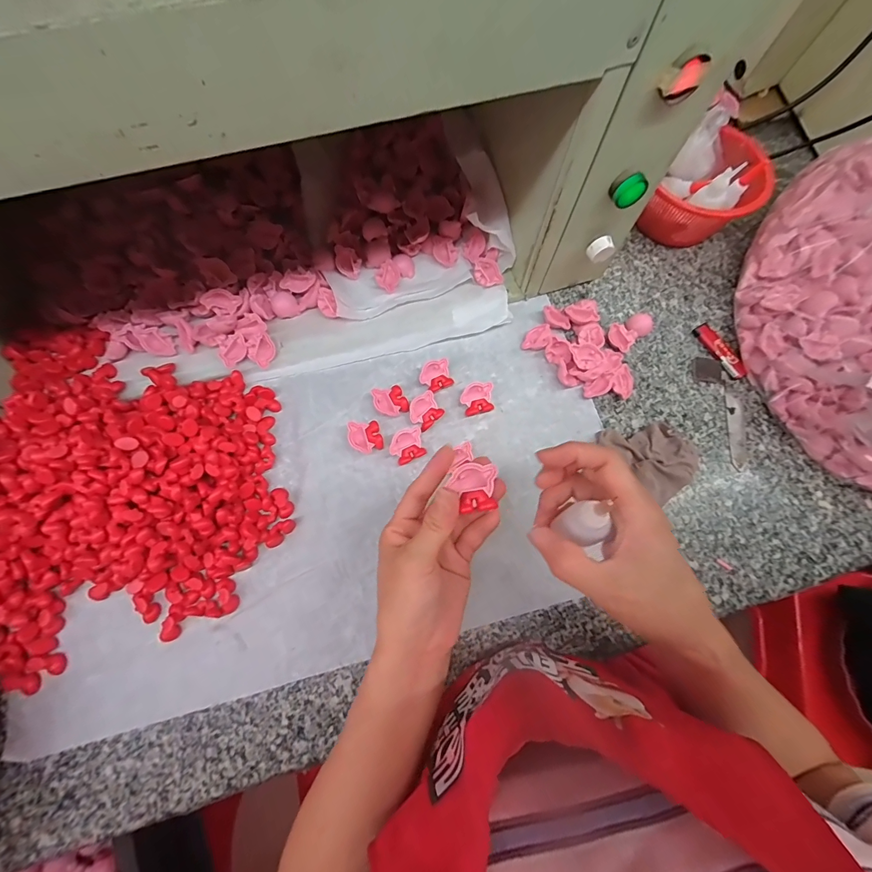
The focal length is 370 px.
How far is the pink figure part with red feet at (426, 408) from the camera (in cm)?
40.4
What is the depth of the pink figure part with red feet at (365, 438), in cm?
39.4
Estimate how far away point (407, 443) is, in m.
0.383
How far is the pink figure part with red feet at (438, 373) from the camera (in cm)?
41.6
